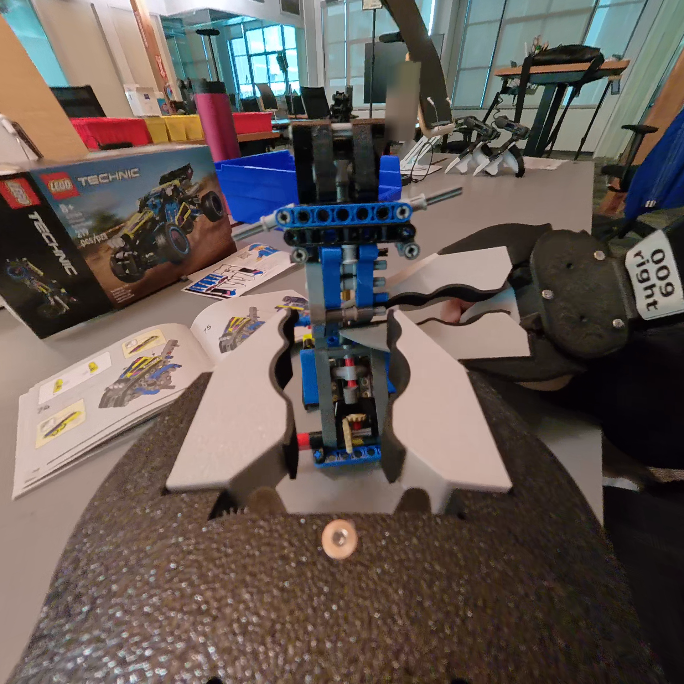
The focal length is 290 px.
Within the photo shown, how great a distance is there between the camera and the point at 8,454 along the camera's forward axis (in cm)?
19.4

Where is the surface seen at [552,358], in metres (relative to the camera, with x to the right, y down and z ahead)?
(0.113, 0.009, 0.154)

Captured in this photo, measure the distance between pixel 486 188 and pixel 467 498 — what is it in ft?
3.370

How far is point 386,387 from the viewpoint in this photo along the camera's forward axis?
162 millimetres

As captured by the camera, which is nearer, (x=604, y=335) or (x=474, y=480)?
(x=474, y=480)

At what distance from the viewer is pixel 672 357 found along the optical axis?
18.8 cm

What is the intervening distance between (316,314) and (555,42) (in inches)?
305.99

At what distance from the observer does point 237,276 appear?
0.383m

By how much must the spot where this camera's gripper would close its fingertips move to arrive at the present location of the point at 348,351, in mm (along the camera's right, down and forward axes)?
(3, 20, 7)

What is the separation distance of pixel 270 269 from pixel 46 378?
0.251 meters

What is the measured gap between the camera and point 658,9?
13.300 ft

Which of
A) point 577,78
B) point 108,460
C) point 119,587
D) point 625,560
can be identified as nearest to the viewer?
point 119,587

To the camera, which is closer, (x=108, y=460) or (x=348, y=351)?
(x=348, y=351)

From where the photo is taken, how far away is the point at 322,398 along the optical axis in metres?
0.159

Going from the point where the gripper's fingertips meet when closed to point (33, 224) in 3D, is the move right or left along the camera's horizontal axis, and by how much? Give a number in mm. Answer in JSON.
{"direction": "left", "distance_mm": 270}

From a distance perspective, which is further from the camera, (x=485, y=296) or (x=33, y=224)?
(x=33, y=224)

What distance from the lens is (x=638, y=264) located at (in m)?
0.152

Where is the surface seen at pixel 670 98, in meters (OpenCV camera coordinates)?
(2.737, -2.028, 2.390)

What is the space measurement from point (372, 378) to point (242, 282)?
10.49 inches

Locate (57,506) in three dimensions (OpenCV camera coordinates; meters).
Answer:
(-0.166, 0.096, 0.168)

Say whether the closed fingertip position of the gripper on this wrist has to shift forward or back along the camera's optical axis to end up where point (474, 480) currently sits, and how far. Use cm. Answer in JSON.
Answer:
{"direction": "back", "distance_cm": 8.9}

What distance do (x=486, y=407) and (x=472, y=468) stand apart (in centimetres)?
2.2

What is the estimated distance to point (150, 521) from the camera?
5.6 centimetres

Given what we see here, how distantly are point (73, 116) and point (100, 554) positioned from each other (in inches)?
117.42

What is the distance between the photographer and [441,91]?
3.405 feet

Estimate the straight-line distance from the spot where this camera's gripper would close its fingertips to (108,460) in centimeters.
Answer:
18.4

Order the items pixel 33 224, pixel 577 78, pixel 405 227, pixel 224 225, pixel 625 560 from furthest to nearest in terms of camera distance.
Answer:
1. pixel 577 78
2. pixel 224 225
3. pixel 33 224
4. pixel 625 560
5. pixel 405 227
